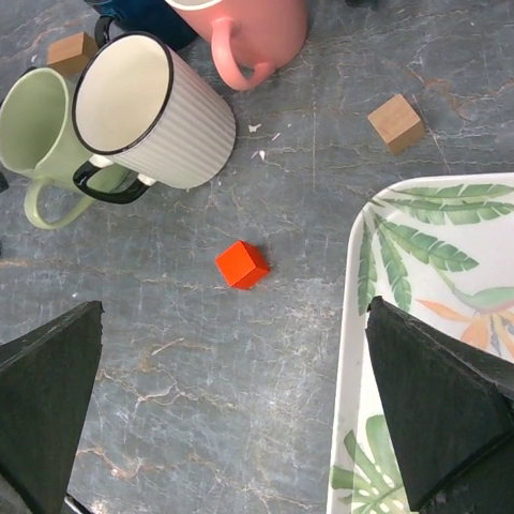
- If the picture were mirrored vertically, on which side of the mug at (31,118) would the handle at (239,82) show up, left or right?
[A] left
[B] right
- B
- Once the picture is given a quarter turn to the left, is the mug at (31,118) positioned higher or lower than the handle at (239,82)?
[A] higher
[B] lower
- B
